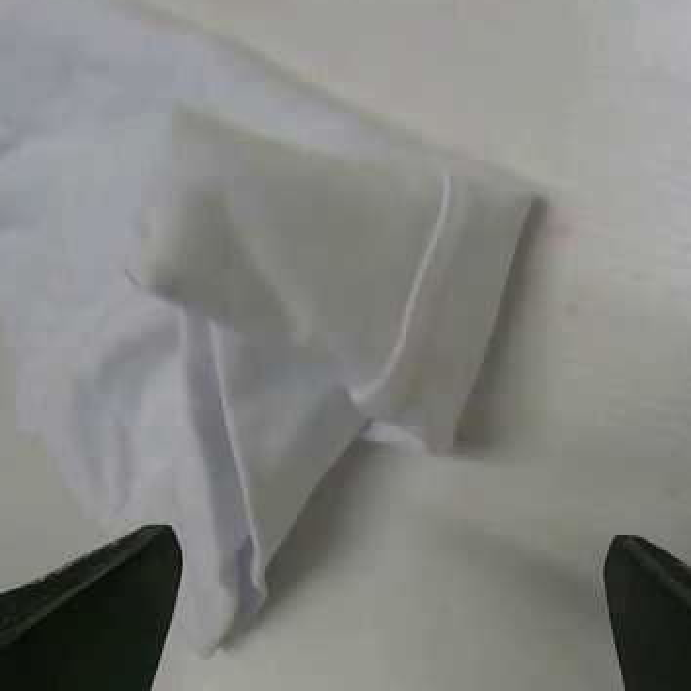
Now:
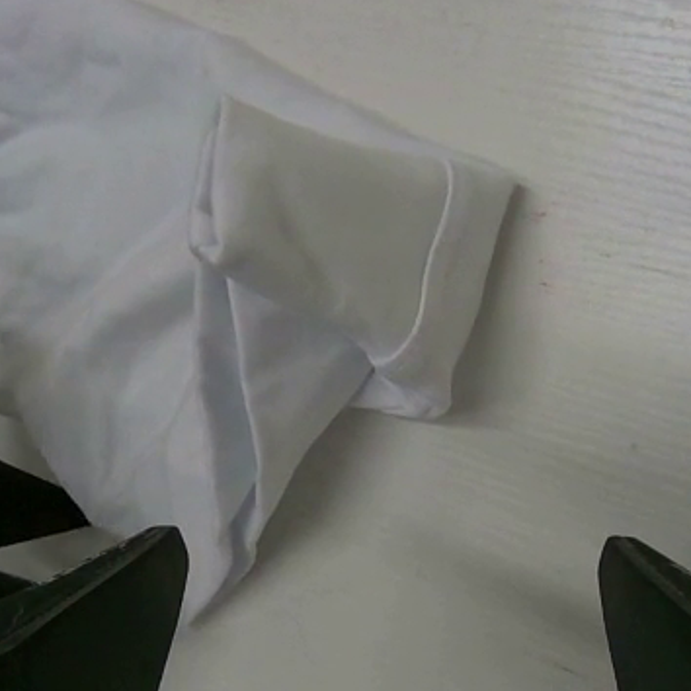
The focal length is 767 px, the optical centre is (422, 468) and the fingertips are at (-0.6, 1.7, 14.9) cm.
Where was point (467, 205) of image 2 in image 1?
[465, 223]
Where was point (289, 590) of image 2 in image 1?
[311, 618]
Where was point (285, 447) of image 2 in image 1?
[280, 480]
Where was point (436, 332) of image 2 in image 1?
[422, 364]
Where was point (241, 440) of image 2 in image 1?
[229, 470]
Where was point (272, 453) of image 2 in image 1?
[259, 484]
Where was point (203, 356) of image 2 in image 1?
[192, 383]
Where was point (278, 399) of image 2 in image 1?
[265, 431]
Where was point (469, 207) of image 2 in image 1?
[467, 225]
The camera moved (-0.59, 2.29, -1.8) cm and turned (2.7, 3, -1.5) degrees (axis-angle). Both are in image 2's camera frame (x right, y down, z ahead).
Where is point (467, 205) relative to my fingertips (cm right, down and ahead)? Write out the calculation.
Match in image 1: (465, 223)
Lens distortion: small
With the camera's turn undone = (465, 223) rotated by (-2.7, -3, 1.5) degrees = (430, 263)
Disparity in y = 263 − 205 = 58 px
Pixels from centre = 263 − 468 = -205 px
Depth = (focal length × move down − pixels from centre × move ahead) / disparity = (767 × 2.29 − (-205) × (-1.8)) / 58 = (1756.43 − 369) / 58 = 1387.43 / 58 = 23.9 cm
Right of the camera = (x − centre x) × depth / focal length = (467 − 422) × 23.9 / 767 = 1.4 cm
Down from the camera = (y − centre y) × depth / focal length = (205 − 468) × 23.9 / 767 = -8.2 cm
Offset = (right, down, depth) − fingertips = (1.4, -8.2, 23.9) − (-0.6, 1.7, 14.9) = (2.0, -9.9, 9.0) cm
Between the fingers? no
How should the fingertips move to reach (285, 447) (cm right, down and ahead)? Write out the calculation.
Match in image 1: (280, 480)
Lens distortion: small
With the camera's turn undone = (280, 480) rotated by (-2.7, -3, 1.5) degrees = (237, 512)
Disparity in y = 512 − 447 = 65 px
Pixels from centre = 512 − 468 = 44 px
Depth = (focal length × move down − pixels from centre × move ahead) / disparity = (767 × 2.29 − 44 × (-1.8)) / 65 = (1756.43 − (-79.2)) / 65 = 1835.63 / 65 = 28.2 cm
Right of the camera = (x − centre x) × depth / focal length = (285 − 422) × 28.2 / 767 = -5.0 cm
Down from the camera = (y − centre y) × depth / focal length = (447 − 468) × 28.2 / 767 = -0.8 cm
Offset = (right, down, depth) − fingertips = (-5.0, -0.8, 28.2) − (-0.6, 1.7, 14.9) = (-4.4, -2.5, 13.3) cm
Between the fingers? no
